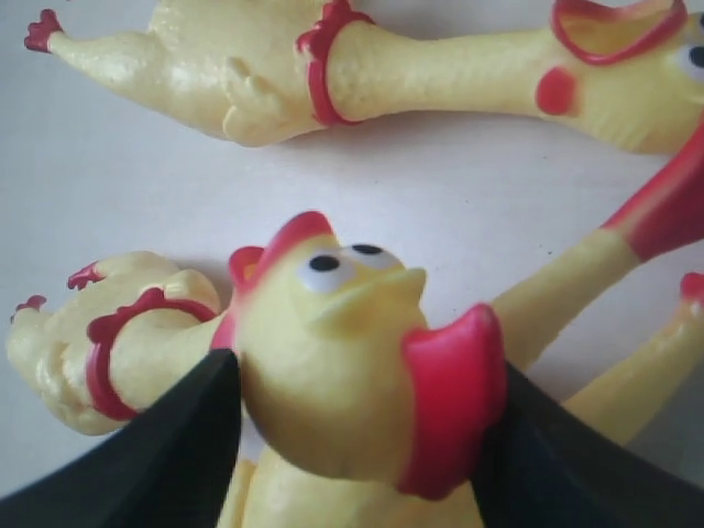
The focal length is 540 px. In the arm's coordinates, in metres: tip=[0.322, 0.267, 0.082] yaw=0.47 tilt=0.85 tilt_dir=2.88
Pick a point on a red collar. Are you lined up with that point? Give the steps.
Red collar: pixel (316, 41)
Spot straight below the gripper: (347, 384)
Gap right in the image: about -0.056 m
Gap up in the image: about 0.123 m
Image right, in the arm's axes = (cos(yaw), sin(yaw)) = (cos(0.47), sin(0.47)) = (0.892, 0.453)
Image up, in the arm's axes = (-sin(yaw), cos(yaw)) = (-0.453, 0.892)
Move = gap right * image right + gap up * image up = -0.056 * (0.892, 0.453) + 0.123 * (-0.453, 0.892) = (-0.106, 0.084) m
Target = tip + move = (0.322, 0.267) + (-0.106, 0.084) = (0.216, 0.351) m
Distance to move = sqrt((-0.106)^2 + 0.084^2) = 0.135 m
Lined up (within 0.02 m)? 0.135 >= 0.02, so no
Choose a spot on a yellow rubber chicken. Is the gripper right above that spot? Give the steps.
Yellow rubber chicken: pixel (255, 74)
Spot straight below the gripper: (347, 384)
Gap right in the image: about -0.082 m
Gap up in the image: about 0.114 m
Image right, in the arm's axes = (cos(yaw), sin(yaw)) = (cos(0.47), sin(0.47)) = (0.892, 0.453)
Image up, in the arm's axes = (-sin(yaw), cos(yaw)) = (-0.453, 0.892)
Move = gap right * image right + gap up * image up = -0.082 * (0.892, 0.453) + 0.114 * (-0.453, 0.892) = (-0.125, 0.065) m
Target = tip + move = (0.322, 0.267) + (-0.125, 0.065) = (0.197, 0.332) m
Distance to move = sqrt((-0.125)^2 + 0.065^2) = 0.141 m
Lined up (within 0.02 m)? 0.141 >= 0.02, so no
